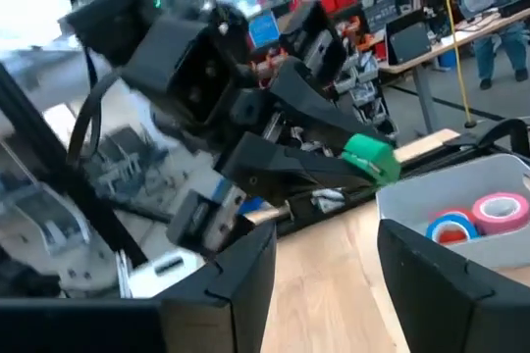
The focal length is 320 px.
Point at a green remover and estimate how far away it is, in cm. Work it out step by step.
Location: (373, 157)
Endpoints: (348, 138), (398, 176)
Apparent size = √((398 - 348)² + (176 - 138)²) = 63 px
Real size ≈ 3.2 cm
Depth = focal length · real size / apparent size = 320 · 3.2 / 63 = 16.3 cm
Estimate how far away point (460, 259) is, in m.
0.074
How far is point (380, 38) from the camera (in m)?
2.130
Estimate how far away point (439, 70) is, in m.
4.466
